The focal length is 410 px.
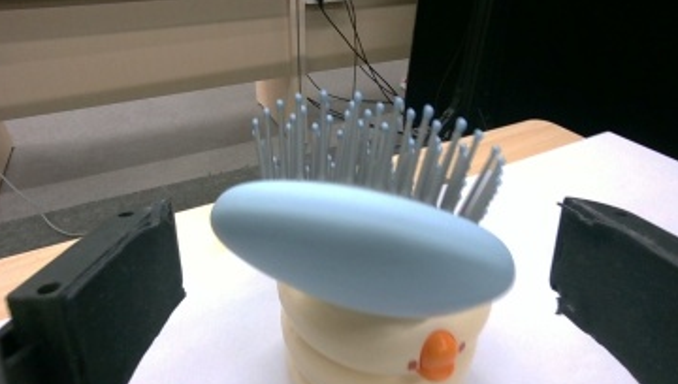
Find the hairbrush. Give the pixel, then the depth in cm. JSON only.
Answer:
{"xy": [362, 241], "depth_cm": 7.4}

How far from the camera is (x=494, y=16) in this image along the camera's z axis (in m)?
1.23

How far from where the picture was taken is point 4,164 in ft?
5.54

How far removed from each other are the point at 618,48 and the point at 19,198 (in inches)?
79.47

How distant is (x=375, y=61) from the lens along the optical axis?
5.827 ft

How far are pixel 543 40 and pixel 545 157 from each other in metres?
0.89

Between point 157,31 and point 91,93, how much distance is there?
0.31 meters

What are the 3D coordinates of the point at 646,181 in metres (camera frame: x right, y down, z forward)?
(0.330, -0.011, 0.439)

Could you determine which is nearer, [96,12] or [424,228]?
[424,228]

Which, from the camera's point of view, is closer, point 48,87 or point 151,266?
point 151,266

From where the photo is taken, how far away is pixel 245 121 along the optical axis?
212.0 cm

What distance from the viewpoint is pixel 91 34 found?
1.29 m

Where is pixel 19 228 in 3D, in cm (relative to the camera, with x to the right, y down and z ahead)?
(-110.4, 12.7, 138.9)

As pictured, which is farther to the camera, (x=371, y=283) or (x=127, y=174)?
(x=127, y=174)

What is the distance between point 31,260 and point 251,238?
373 mm

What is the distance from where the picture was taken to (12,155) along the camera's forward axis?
1776 millimetres

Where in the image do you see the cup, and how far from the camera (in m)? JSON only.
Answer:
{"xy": [377, 358], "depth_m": 0.166}

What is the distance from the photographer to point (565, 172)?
1.479 ft

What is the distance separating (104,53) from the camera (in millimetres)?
1339
